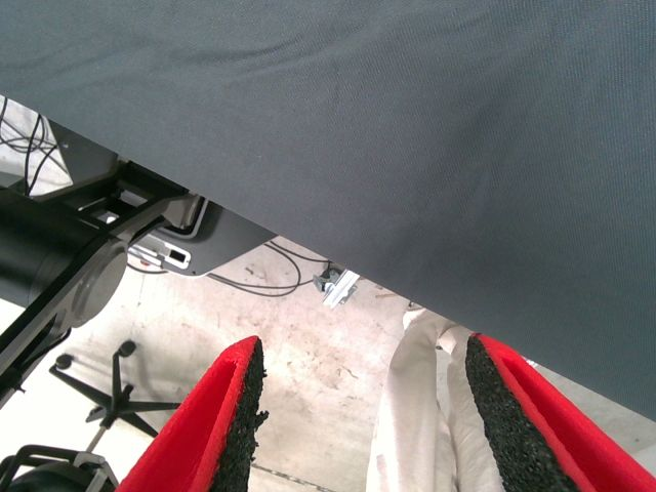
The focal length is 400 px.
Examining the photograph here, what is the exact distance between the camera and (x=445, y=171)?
192 mm

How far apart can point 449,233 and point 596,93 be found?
0.087 meters

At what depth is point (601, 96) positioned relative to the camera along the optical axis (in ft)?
0.536

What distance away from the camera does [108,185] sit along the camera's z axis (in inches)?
27.82

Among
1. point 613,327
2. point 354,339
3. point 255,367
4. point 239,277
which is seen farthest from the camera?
point 354,339

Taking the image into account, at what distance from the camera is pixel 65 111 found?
7.83 inches

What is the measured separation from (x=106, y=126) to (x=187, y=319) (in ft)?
5.492

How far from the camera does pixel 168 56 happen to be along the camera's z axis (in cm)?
17.8

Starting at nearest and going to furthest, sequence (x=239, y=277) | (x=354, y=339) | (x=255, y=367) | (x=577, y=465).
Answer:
(x=577, y=465), (x=255, y=367), (x=239, y=277), (x=354, y=339)

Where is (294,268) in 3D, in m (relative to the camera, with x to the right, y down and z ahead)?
(-0.132, 0.057, 1.492)

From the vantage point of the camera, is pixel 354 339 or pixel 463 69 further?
pixel 354 339

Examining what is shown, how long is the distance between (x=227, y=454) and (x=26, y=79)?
0.722ft

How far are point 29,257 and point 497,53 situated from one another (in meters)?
0.508

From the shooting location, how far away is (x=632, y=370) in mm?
244

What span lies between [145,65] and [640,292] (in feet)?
0.917

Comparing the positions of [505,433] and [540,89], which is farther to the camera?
[540,89]

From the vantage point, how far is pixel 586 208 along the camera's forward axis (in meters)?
0.191

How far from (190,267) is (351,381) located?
111.2 centimetres

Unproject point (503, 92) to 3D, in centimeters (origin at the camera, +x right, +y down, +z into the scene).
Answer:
(7.5, -6.9, 16.8)

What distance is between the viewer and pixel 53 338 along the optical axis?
1.469ft

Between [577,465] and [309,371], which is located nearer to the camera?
[577,465]

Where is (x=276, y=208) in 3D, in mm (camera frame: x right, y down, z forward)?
(-29, -24, 216)

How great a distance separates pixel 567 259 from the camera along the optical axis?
20.8 cm
